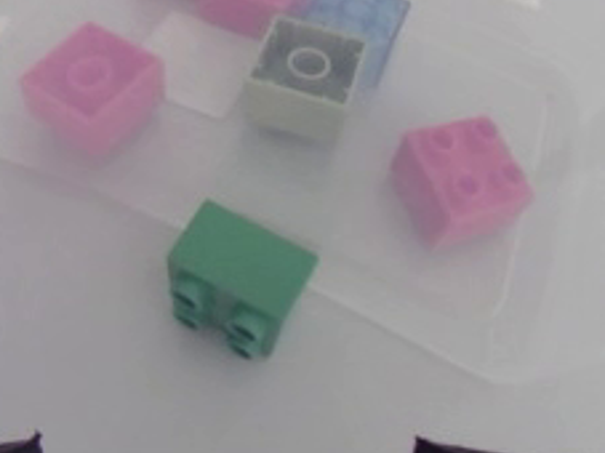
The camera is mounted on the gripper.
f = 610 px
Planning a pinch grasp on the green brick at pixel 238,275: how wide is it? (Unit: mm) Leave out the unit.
32
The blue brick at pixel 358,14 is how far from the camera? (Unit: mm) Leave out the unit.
186
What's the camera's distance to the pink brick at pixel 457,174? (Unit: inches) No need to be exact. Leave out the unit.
7
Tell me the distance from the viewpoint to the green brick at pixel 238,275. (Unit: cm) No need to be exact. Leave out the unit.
14
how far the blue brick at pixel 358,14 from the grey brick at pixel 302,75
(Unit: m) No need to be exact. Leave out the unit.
0.04
